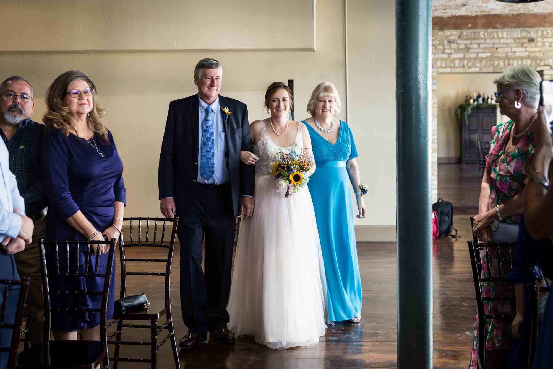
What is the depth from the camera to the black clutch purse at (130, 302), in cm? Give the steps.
Edges: (114, 310), (150, 303)
Actual size parallel to the image plane: about 20.6 cm
Size in the image = sqrt((150 - 114)^2 + (310 - 303)^2) = 37 px
Focal length: about 530 px
Distance from the camera = focal length * actual size / size in the image = 530 * 20.6 / 37 = 295.1 cm
